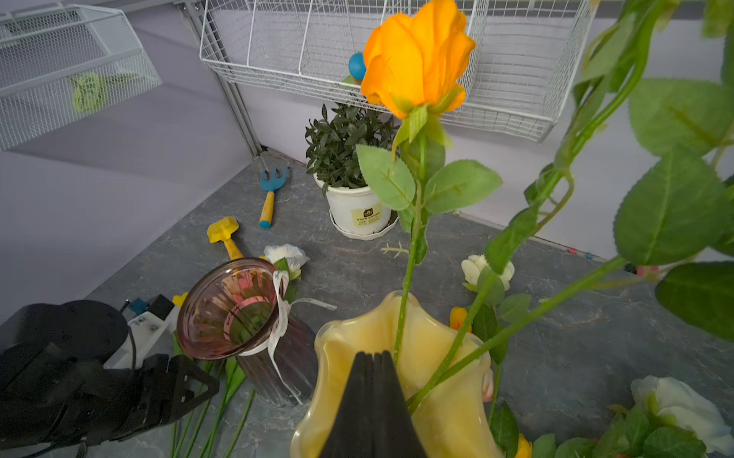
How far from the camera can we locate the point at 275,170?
2.356 feet

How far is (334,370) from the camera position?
207 mm

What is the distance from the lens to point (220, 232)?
57.5 centimetres

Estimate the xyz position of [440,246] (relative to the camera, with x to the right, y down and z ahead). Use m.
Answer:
(0.150, 0.047, 0.538)

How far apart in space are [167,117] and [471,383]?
775 mm

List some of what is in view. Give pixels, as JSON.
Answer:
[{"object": "small orange bloom", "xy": [459, 317]}]

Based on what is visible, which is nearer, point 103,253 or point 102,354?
point 102,354

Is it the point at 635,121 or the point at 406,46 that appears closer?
the point at 635,121

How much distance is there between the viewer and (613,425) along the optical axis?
30.7cm

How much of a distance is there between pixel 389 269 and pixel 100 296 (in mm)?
586

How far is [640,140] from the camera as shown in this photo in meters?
0.097

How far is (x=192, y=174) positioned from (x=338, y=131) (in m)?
0.492

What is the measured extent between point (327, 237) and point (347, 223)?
7.2 centimetres

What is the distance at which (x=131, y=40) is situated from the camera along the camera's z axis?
41.1 cm

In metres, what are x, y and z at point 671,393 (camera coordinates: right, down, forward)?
(0.367, 0.195, 0.311)

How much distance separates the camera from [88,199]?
52.6cm

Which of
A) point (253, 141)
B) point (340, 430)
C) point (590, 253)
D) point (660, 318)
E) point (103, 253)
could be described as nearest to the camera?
point (340, 430)

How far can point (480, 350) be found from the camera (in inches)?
7.61
